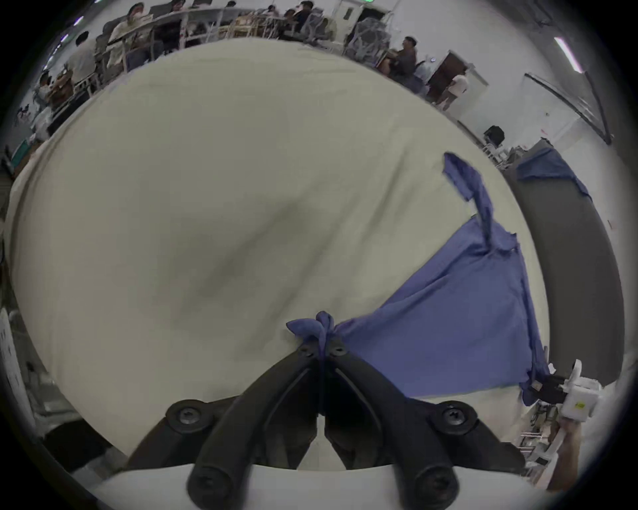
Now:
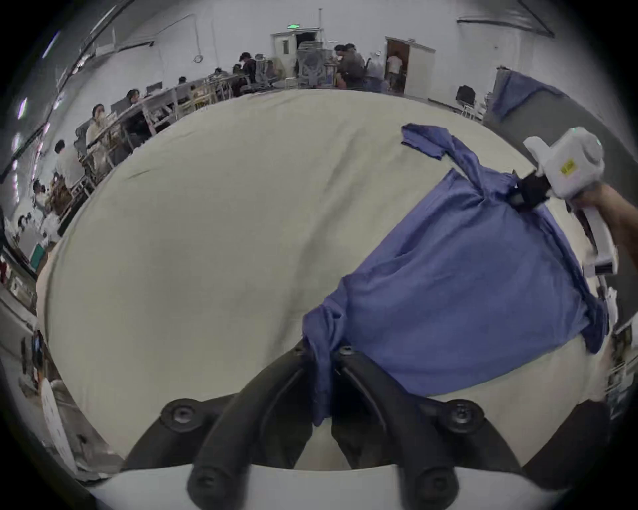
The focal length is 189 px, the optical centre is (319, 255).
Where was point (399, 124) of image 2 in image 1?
[442, 149]
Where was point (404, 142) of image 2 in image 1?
[444, 171]
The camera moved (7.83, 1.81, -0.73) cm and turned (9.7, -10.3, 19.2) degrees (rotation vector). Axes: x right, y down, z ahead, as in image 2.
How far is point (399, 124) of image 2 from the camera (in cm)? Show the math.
Match in image 1: (442, 149)
Lens distortion: too large to triangulate
Depth ≈ 38.7 cm
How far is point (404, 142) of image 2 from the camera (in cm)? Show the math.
Match in image 1: (444, 171)
Lens distortion: too large to triangulate
Depth ≈ 30.5 cm
